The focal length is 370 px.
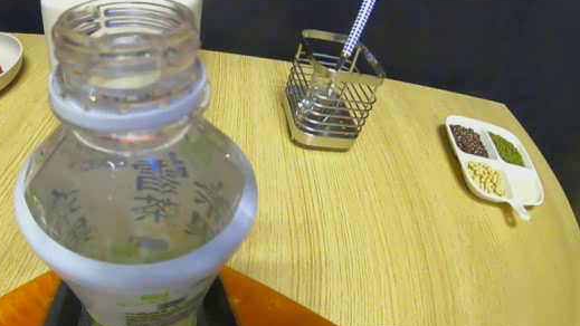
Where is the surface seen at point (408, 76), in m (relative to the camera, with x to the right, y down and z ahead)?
(0.203, -0.148, 0.565)

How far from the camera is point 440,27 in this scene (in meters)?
0.503

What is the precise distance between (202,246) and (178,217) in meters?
0.011

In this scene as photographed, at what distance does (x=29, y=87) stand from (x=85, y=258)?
1.179 feet

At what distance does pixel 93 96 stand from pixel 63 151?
0.021m

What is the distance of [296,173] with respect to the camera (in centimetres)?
34.0

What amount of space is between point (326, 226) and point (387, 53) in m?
0.354

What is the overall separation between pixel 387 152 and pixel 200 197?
1.125 ft

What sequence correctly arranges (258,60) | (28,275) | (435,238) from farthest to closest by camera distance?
(258,60)
(435,238)
(28,275)

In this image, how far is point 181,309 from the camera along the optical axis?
10.8cm

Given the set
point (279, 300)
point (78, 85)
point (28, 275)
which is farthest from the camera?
point (28, 275)

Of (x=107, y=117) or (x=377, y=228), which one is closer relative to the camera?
(x=107, y=117)

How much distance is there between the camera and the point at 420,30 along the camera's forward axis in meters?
0.506

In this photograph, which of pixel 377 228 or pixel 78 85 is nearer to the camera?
pixel 78 85

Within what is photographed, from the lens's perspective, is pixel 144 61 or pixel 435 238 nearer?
pixel 144 61

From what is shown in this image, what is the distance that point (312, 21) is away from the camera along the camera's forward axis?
489mm

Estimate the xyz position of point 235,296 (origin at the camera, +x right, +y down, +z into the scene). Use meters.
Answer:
(-0.016, 0.056, 0.126)

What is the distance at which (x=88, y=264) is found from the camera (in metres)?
0.072

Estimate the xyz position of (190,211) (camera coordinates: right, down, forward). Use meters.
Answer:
(-0.022, 0.013, 0.081)

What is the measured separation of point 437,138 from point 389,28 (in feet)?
0.643

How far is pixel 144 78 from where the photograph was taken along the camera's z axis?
2.40 inches

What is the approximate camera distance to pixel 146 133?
0.223ft

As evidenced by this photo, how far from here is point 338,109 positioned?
14.18 inches
